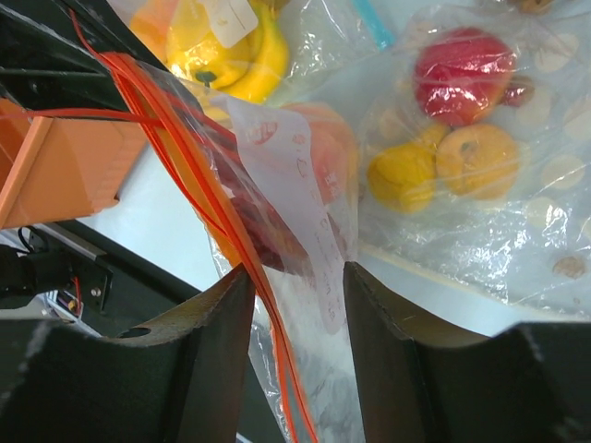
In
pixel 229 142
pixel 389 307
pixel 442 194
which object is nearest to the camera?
pixel 389 307

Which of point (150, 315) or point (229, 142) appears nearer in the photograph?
point (229, 142)

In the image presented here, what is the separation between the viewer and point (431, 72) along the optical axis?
28.1cm

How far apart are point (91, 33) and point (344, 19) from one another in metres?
0.281

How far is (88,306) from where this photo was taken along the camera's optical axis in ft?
1.867

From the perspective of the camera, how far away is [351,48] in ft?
1.147

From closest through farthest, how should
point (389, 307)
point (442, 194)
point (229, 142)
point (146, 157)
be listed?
point (389, 307), point (229, 142), point (442, 194), point (146, 157)

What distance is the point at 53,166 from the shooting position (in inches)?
14.56

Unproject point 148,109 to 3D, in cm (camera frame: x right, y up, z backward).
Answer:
(-5.6, 4.3, -12.6)

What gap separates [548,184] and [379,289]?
24.9cm

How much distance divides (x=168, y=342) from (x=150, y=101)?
9.2cm

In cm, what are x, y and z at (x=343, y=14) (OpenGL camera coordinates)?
(3.7, 21.2, -34.4)

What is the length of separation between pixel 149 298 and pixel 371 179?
366 mm

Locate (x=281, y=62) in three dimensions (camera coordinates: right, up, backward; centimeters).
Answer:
(-2.5, 17.1, -36.1)

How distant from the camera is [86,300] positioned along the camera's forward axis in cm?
56.7

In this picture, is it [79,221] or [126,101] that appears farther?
[79,221]

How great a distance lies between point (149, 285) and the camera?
1.677ft

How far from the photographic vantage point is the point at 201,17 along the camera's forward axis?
0.322 metres

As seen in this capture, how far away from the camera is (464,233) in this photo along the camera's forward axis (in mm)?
330

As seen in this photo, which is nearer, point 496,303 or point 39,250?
point 496,303

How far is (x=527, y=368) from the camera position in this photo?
0.034 meters

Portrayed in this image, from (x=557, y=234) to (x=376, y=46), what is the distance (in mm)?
232

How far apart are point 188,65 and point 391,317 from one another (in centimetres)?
33.2
